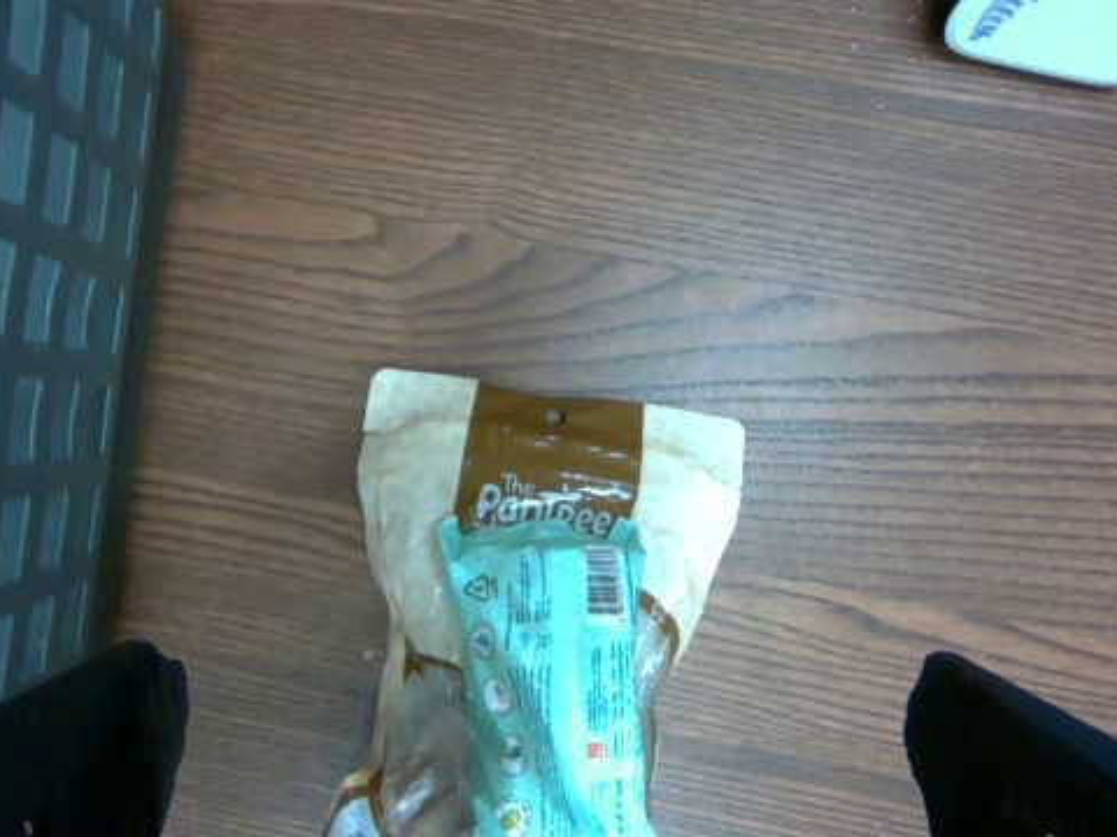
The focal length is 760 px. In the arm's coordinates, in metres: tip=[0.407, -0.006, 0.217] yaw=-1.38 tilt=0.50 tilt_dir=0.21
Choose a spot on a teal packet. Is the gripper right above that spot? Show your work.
Teal packet: at (543, 577)
Where the gripper would land: (538, 533)
Error right in the image ≈ 0.001 m
Error up in the image ≈ -0.015 m
Image right, in the arm's axes = (cos(yaw), sin(yaw)) = (cos(-1.38), sin(-1.38)) = (0.190, -0.982)
Image up, in the arm's axes = (-sin(yaw), cos(yaw)) = (0.982, 0.190)
Move = error right · image right + error up · image up = 0.001 · (0.190, -0.982) + (-0.015) · (0.982, 0.190) = (-0.015, -0.004) m
Goal = tip + move = (0.407, -0.006) + (-0.015, -0.004) = (0.392, -0.010) m
Length of the move = √((-0.015)² + (-0.004)²) = 0.016 m
Lined up (within 0.02 m)? 0.016 < 0.02, so yes
